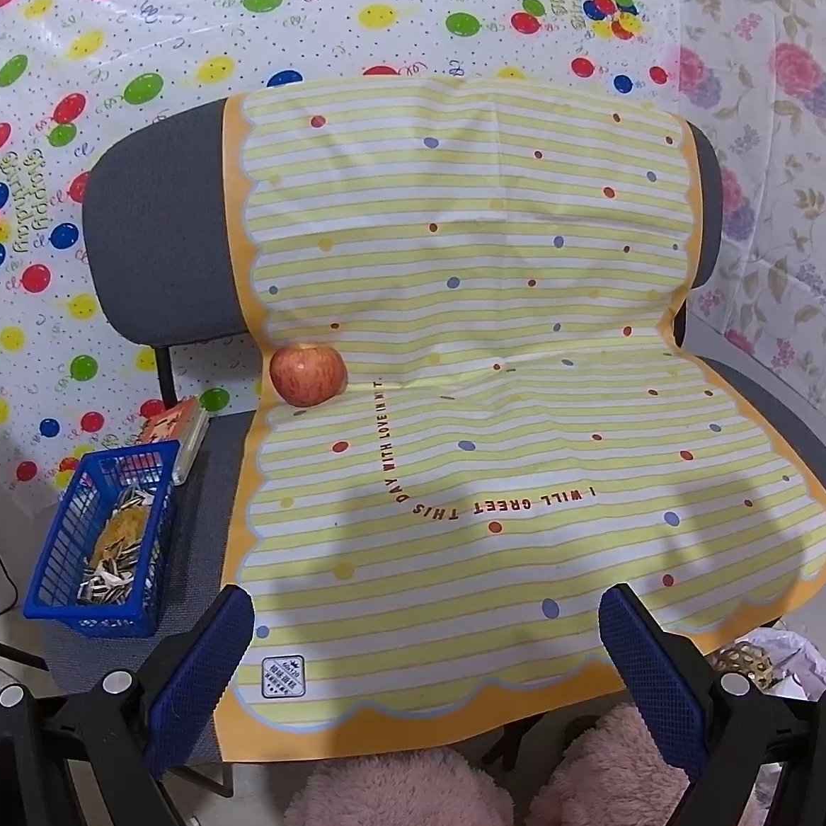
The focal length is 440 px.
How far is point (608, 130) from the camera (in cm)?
37.2
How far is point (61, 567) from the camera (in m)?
0.24
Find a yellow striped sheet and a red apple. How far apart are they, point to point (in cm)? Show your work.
Yellow striped sheet: pixel (490, 426), depth ≈ 40.4 cm
Red apple: pixel (306, 374), depth ≈ 43.2 cm
Offset in the image plane ≈ 19.2 cm
Depth offset = 43.2 − 40.4 = 2.8 cm
Distance = √(offset in the image plane² + depth offset²) = √(19.2² + 2.8²) = 19.4 cm
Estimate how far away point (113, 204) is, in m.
0.32
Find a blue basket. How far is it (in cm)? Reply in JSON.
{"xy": [104, 538], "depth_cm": 29.4}
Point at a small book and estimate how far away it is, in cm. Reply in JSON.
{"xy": [175, 426], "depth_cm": 39.4}
